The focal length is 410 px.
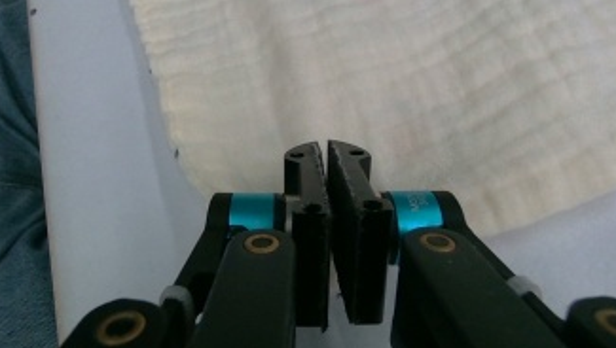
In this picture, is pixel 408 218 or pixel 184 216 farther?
pixel 184 216

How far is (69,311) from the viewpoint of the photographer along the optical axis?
0.343 ft

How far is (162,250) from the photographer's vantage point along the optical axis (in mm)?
110

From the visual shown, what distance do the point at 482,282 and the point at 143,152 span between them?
9.9 cm

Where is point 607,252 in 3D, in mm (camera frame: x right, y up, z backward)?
(74, -19, -107)

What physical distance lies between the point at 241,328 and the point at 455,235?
4.1 cm

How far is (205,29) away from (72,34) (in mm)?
50

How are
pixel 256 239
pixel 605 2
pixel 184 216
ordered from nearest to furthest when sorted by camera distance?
1. pixel 256 239
2. pixel 184 216
3. pixel 605 2

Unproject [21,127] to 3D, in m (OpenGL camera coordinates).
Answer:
(-0.190, 0.031, -0.259)

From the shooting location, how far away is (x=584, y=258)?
0.353 ft

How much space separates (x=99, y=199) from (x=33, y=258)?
12.6 cm

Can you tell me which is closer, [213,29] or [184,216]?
[184,216]

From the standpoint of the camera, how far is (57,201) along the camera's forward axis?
11.7 centimetres

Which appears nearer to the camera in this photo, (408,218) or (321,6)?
(408,218)

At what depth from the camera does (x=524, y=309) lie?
0.057 meters

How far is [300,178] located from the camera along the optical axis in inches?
3.56

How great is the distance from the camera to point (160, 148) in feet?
0.393

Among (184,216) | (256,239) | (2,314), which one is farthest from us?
(2,314)

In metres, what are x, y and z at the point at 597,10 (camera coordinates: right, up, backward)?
(0.092, 0.052, -0.135)

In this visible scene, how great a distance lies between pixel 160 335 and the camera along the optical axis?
0.172ft

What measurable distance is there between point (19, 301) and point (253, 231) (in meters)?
0.185

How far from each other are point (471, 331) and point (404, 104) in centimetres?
8.4

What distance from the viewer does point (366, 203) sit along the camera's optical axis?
8.1 cm
